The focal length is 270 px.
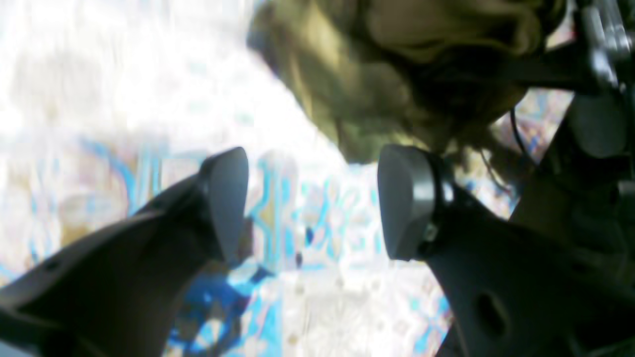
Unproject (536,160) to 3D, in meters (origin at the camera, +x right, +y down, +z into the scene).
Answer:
(0.264, -0.025, 0.331)

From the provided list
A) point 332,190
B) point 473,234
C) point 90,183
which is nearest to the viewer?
point 473,234

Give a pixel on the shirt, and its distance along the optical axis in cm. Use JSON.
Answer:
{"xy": [397, 74], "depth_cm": 25.2}

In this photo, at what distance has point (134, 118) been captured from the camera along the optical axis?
174 mm

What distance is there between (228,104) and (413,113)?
0.172m

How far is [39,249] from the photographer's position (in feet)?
0.479

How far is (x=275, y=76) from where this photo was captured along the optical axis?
21.9 centimetres

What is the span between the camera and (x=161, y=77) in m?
0.184

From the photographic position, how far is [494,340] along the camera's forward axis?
0.060m

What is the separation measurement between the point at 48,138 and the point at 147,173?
0.054m

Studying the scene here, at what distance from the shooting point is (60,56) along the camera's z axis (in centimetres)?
16.3

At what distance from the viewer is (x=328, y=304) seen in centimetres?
20.9

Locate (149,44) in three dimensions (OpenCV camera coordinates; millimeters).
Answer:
(-120, -95, 185)

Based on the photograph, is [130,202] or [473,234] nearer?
[473,234]

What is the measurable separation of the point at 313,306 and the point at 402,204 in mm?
152

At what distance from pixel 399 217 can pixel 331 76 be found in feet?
0.601

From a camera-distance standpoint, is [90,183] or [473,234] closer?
[473,234]

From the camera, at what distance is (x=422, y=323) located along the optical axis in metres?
0.242
